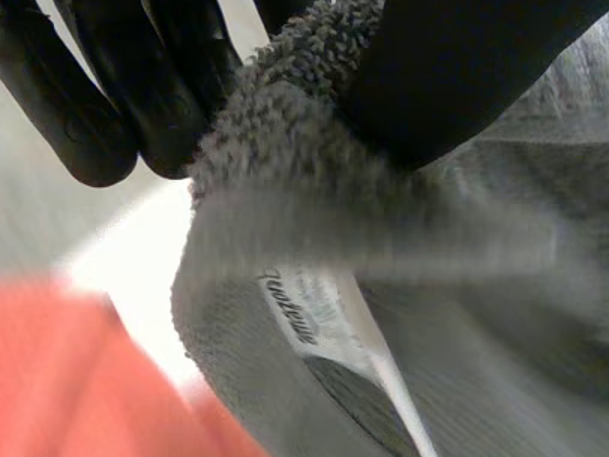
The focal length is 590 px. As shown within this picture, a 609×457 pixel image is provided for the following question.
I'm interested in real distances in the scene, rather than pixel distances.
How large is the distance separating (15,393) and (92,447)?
0.120 ft

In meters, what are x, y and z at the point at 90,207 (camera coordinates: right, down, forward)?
(-0.222, -0.022, 0.592)

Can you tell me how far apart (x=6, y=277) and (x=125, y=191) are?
146mm

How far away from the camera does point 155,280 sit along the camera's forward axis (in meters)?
0.52

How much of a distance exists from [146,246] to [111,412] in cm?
33.2

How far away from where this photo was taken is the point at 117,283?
53.9cm

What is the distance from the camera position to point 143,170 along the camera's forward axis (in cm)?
61.3

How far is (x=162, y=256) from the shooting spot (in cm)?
54.7

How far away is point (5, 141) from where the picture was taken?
1.726ft

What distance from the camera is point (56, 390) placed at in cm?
23.4

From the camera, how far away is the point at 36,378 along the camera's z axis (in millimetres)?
234

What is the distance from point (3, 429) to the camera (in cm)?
20.8

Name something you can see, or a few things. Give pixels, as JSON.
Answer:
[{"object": "white label", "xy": [309, 321]}]

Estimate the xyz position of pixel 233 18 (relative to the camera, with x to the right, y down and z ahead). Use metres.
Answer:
(-0.078, -0.230, 0.624)
